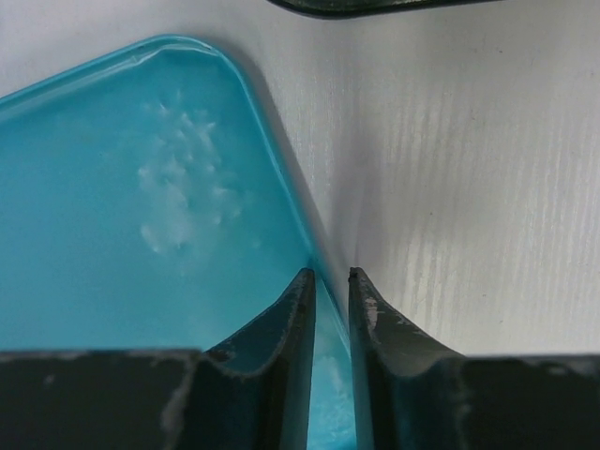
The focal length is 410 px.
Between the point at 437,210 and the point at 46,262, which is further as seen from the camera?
the point at 46,262

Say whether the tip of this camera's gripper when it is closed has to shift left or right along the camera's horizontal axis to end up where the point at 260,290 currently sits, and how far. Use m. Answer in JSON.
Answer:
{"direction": "left", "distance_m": 0.027}

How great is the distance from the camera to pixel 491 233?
142 mm

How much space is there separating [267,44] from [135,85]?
0.045 metres

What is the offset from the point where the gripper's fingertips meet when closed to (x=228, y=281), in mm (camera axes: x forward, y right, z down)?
(8, -39, 2)

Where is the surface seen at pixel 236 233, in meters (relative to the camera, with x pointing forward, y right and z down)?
(0.150, -0.023, 0.003)

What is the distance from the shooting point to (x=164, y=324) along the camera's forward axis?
16.6 centimetres

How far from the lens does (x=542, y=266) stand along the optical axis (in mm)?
144

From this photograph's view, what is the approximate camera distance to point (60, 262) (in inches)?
6.33

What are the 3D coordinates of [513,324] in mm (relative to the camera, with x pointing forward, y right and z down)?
(153, 85, 40)

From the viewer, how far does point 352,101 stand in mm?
133

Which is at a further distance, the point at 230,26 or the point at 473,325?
the point at 473,325

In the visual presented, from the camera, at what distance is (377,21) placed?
12.4 centimetres

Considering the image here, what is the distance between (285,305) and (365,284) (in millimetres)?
29

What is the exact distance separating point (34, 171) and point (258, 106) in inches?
3.29

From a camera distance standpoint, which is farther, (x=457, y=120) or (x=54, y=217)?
(x=54, y=217)

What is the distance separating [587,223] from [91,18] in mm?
181

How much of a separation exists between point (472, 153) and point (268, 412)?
11.4 cm

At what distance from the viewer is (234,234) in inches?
5.91

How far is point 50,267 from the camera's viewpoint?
16.2 cm

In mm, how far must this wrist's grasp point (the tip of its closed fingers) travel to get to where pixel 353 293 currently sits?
33

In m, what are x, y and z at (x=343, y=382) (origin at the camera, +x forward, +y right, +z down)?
(0.168, 0.018, 0.066)

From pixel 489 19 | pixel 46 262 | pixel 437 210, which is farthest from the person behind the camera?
pixel 46 262

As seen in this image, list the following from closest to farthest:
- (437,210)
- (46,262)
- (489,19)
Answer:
(489,19) → (437,210) → (46,262)

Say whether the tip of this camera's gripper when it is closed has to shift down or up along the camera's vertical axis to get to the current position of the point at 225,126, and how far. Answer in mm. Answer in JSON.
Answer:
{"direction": "up", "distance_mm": 52}

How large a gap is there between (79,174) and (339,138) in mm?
92

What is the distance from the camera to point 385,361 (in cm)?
6.5
